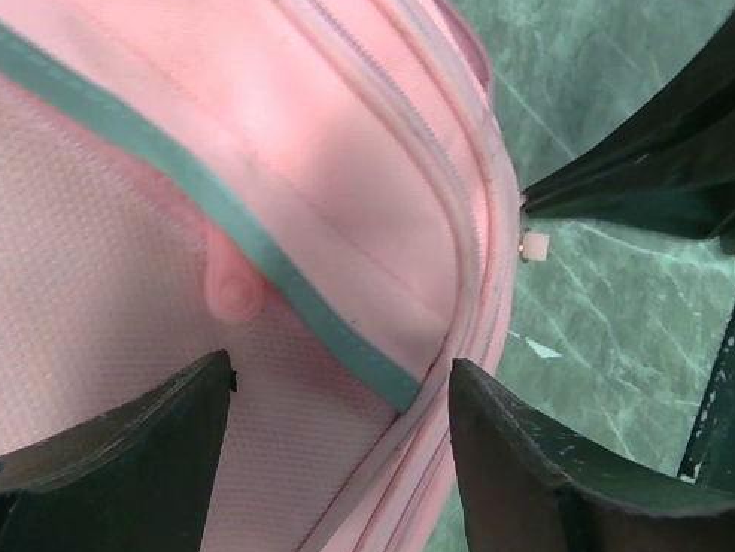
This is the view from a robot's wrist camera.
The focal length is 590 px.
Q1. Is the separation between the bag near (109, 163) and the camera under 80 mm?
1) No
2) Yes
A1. 1

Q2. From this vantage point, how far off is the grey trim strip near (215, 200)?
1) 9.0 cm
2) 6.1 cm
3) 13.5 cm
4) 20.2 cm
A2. 3

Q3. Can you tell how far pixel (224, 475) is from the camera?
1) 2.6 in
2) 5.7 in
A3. 2

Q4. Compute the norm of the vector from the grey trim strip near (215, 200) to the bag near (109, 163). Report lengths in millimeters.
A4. 24 mm

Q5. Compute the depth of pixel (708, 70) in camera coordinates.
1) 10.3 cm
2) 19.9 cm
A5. 2

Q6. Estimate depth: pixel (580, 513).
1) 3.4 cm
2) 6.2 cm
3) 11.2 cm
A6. 2

